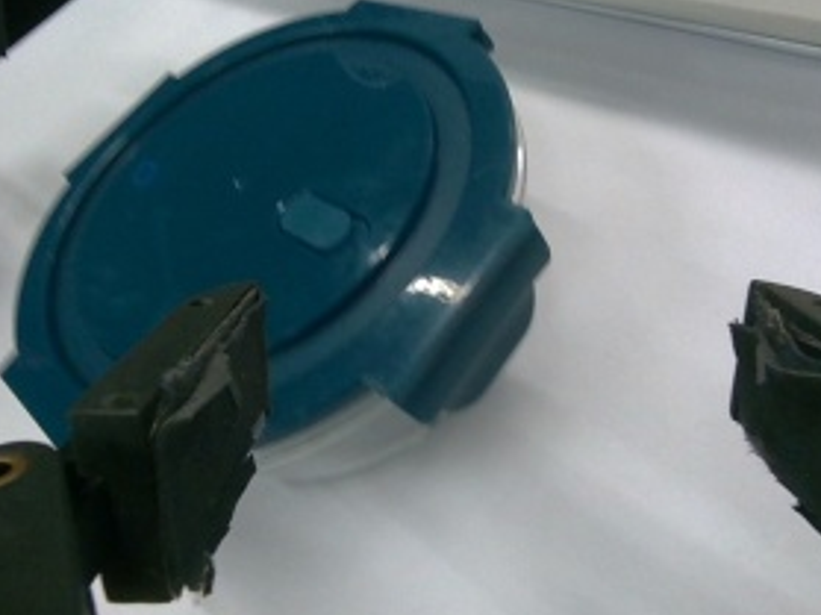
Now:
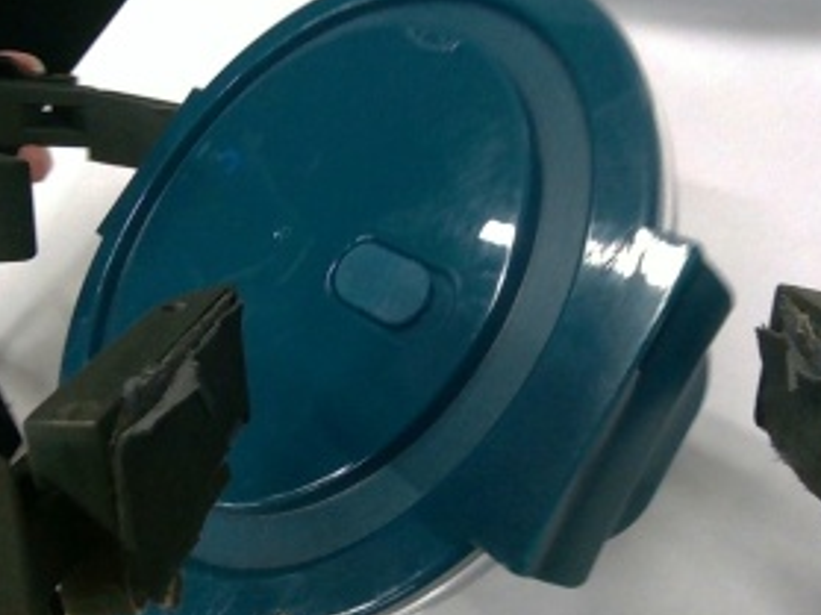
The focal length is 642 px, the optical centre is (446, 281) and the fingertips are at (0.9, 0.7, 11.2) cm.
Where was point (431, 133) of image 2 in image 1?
[360, 132]
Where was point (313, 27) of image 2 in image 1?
[278, 44]
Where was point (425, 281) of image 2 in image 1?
[348, 223]
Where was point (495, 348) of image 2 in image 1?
[391, 268]
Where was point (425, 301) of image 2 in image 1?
[346, 237]
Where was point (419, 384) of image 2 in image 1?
[335, 288]
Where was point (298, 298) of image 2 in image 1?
[249, 228]
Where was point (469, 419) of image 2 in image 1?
[367, 307]
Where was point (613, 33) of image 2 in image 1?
[501, 85]
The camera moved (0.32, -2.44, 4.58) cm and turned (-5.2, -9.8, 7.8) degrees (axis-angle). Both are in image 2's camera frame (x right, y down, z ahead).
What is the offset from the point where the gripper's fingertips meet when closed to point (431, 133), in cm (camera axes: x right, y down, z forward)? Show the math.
Match in image 1: (360, 132)
Lens distortion: small
With the camera's turn undone = (360, 132) rotated by (5.2, 9.8, -7.8) degrees = (446, 77)
Shift in y = 77 - 133 = -56 px
Pixels from centre = 77 - 281 = -204 px
Depth = (focal length * move down - pixels from centre * move ahead) / shift = (642 * (-2.44) - (-204) * 4.58) / (-56) = (-1566.48 - (-934.32)) / (-56) = -632.16 / (-56) = 11.3 cm
Right of the camera = (x - centre x) * depth / focal length = (431 - 446) * 11.3 / 642 = -0.3 cm
Down from the camera = (y - centre y) * depth / focal length = (133 - 281) * 11.3 / 642 = -2.6 cm
From the fingertips = (right, down, depth) - fingertips = (-0.3, -2.6, 11.3) - (0.9, 0.7, 11.2) = (-1.2, -3.3, 0.1) cm
If I closed now, would that point be between the fingertips? no
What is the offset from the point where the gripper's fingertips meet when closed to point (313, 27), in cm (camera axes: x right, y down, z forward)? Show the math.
Match in image 1: (278, 44)
Lens distortion: small
With the camera's turn undone = (278, 44) rotated by (5.2, 9.8, -7.8) degrees = (353, 3)
Shift in x = 353 - 313 = 40 px
Pixels from centre = 353 - 446 = -93 px
Depth = (focal length * move right - pixels from centre * move ahead) / shift = (642 * 0.32 - (-93) * 4.58) / 40 = (205.44 - (-425.94)) / 40 = 631.38 / 40 = 15.8 cm
Right of the camera = (x - centre x) * depth / focal length = (313 - 446) * 15.8 / 642 = -3.3 cm
Down from the camera = (y - centre y) * depth / focal length = (27 - 281) * 15.8 / 642 = -6.3 cm
From the fingertips = (right, down, depth) - fingertips = (-3.3, -6.3, 15.8) - (0.9, 0.7, 11.2) = (-4.2, -7.0, 4.6) cm
If I closed now, would that point be between the fingertips? no
